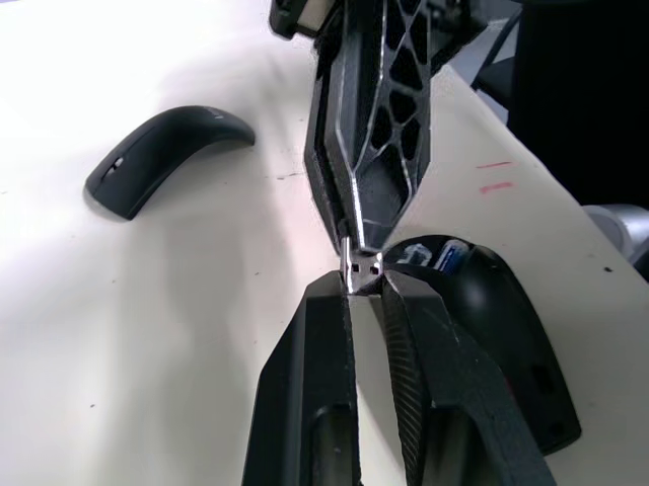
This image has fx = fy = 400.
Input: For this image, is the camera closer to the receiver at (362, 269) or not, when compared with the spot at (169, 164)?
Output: Yep.
